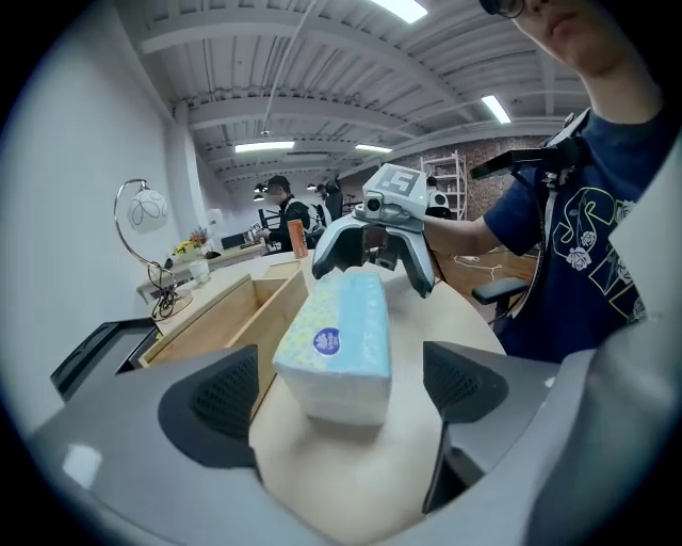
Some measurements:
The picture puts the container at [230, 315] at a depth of 9 inches.
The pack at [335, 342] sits 4 inches from the camera.
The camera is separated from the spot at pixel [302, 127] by 115 inches.
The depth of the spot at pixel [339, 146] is 160 inches.
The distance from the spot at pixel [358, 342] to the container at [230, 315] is 10 inches.
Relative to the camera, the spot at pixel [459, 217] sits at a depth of 145 inches.
